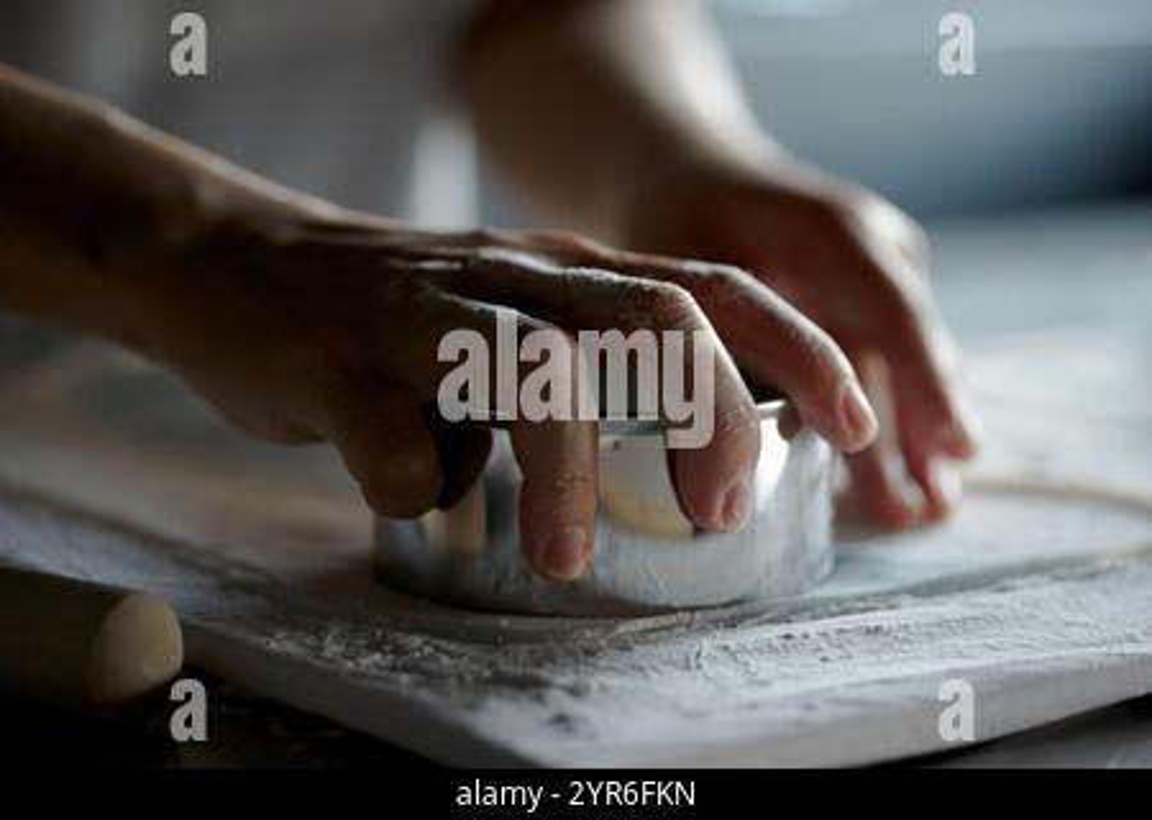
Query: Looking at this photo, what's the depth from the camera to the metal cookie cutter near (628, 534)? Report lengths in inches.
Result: 23.4 inches.
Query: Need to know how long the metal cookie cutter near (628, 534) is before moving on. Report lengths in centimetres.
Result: 9.9 centimetres.
